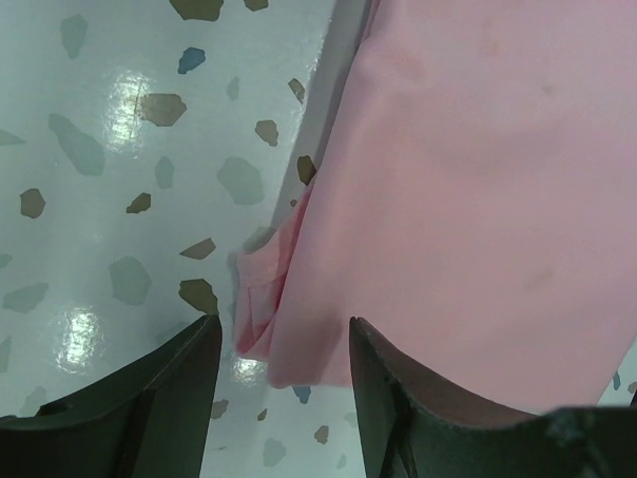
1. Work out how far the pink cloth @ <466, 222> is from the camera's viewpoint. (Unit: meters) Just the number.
0.171
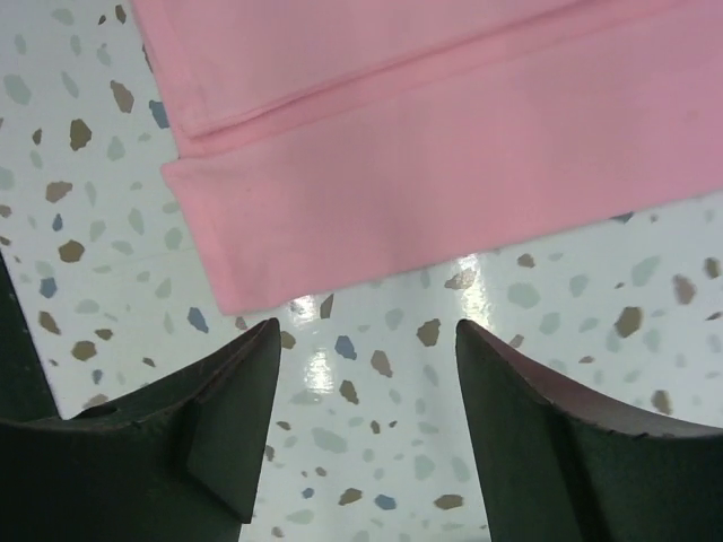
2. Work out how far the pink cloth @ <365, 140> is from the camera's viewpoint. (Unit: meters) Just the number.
0.273
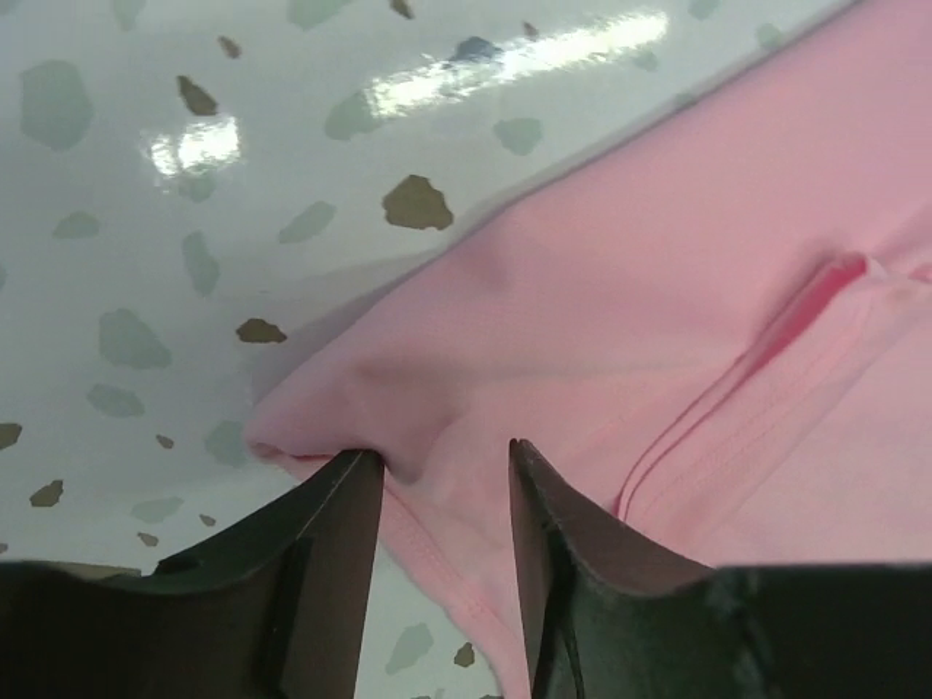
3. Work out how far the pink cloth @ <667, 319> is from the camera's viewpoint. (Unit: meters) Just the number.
0.185
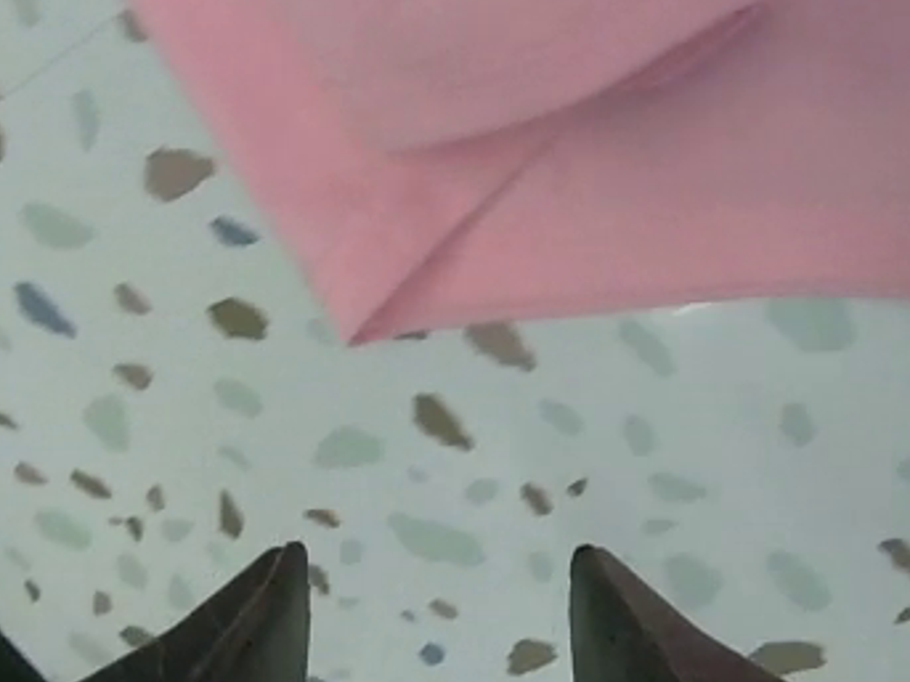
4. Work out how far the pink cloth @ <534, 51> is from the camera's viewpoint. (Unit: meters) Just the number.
0.184
